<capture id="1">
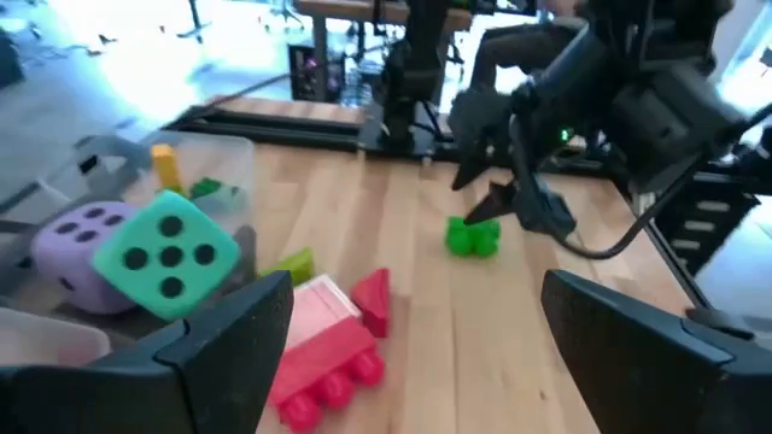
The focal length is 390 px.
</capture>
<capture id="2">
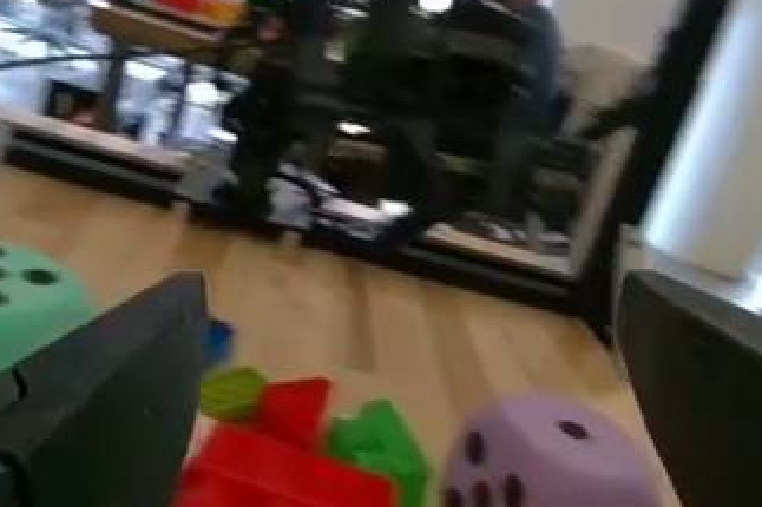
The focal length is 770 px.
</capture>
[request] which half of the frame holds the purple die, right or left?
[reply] right
